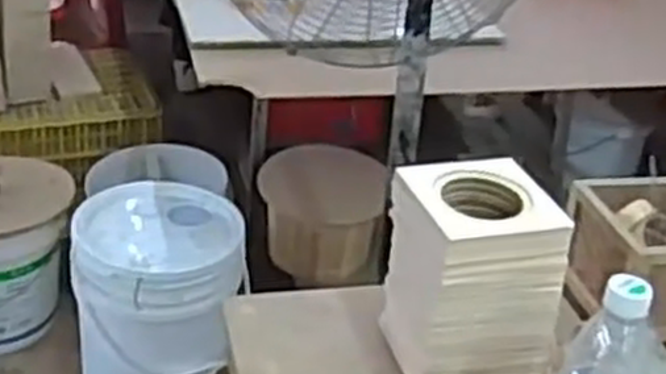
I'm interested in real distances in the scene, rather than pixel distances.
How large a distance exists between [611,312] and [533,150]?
2.199m

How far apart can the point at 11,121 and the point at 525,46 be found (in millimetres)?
1206

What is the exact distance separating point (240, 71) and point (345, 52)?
273 millimetres

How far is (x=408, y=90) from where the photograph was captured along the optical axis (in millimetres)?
1376

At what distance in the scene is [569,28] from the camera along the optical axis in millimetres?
2286

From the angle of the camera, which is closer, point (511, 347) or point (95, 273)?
point (511, 347)

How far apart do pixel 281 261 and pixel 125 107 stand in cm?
61.0

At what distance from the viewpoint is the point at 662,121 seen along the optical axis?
2.609 meters

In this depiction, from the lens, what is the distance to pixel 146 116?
91.17 inches

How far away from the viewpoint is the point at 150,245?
172.1 centimetres

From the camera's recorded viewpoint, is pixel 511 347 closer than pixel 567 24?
Yes

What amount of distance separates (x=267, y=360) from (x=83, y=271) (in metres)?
0.777

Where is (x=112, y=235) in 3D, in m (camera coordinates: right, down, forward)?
(-0.383, 0.082, 1.734)

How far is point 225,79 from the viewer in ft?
5.462

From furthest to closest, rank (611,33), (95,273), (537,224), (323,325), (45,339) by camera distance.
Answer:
(611,33), (45,339), (95,273), (323,325), (537,224)

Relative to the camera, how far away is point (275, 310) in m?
1.073

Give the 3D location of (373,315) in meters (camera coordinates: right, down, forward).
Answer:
(0.042, 0.134, 1.077)

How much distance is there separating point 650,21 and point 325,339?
1.442 m

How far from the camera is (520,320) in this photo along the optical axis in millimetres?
962

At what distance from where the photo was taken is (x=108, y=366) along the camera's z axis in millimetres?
1761

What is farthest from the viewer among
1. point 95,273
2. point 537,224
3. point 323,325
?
point 95,273

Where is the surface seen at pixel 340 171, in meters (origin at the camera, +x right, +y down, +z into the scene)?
(0.014, -0.033, 2.039)

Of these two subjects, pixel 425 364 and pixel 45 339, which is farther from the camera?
pixel 45 339
